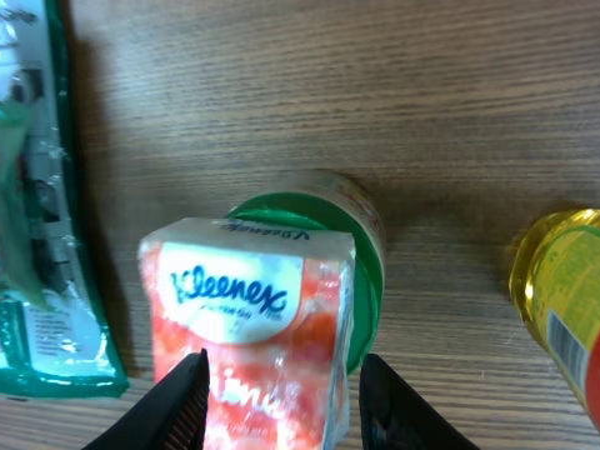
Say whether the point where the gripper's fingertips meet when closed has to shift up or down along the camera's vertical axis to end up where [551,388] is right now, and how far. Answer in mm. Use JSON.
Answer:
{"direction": "down", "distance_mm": 46}

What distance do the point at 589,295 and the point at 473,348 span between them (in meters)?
0.09

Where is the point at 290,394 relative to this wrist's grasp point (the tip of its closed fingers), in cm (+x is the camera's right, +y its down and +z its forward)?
(0.2, 0.9, 1.0)

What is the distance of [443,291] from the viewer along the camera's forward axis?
20.3 cm

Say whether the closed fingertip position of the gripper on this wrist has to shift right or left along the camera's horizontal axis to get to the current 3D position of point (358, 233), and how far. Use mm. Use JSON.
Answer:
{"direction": "right", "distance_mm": 22}

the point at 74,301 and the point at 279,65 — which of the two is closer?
the point at 279,65

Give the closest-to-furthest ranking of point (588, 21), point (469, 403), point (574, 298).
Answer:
point (574, 298)
point (588, 21)
point (469, 403)

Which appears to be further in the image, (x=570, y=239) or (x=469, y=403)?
(x=469, y=403)

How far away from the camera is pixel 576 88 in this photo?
0.17 m

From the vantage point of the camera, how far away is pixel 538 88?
0.562 feet

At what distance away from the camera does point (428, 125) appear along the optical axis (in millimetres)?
184

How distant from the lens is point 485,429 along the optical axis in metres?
0.22

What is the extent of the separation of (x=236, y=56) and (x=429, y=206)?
4.60 inches

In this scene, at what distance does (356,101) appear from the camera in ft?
0.62

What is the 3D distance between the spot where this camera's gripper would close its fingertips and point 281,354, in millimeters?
7

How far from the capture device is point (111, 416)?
0.28 metres

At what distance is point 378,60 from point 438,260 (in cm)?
9.8

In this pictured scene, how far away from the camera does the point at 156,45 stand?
0.660 ft

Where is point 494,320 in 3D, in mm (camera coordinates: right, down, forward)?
(95, 47, 201)

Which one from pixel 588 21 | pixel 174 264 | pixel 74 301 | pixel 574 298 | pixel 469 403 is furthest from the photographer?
pixel 74 301

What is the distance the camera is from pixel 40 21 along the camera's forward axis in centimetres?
20.0

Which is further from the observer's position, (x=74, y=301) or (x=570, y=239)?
(x=74, y=301)

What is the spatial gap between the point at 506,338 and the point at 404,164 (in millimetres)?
100

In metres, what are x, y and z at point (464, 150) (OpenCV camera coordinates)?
(0.073, -0.033, 0.183)

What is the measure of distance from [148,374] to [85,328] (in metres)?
0.05

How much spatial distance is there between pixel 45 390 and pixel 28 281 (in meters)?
0.09

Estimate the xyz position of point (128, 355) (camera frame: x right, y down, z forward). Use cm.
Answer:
(-11.2, 8.5, 25.8)
